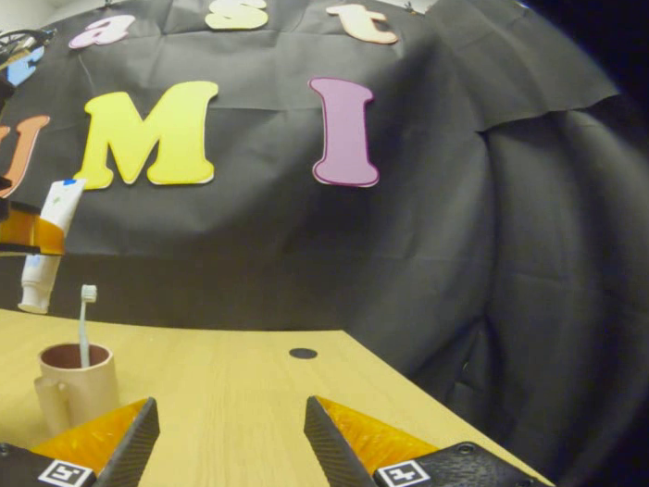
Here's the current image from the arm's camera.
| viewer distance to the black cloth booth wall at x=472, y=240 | 68cm. |
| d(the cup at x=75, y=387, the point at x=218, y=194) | 48cm. |
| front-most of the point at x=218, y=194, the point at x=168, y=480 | The point at x=168, y=480. |
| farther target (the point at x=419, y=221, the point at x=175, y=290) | The point at x=419, y=221. |
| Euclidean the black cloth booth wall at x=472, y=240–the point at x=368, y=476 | 72cm. |
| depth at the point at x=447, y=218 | 67cm. |
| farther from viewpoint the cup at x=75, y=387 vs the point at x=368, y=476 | The cup at x=75, y=387. |
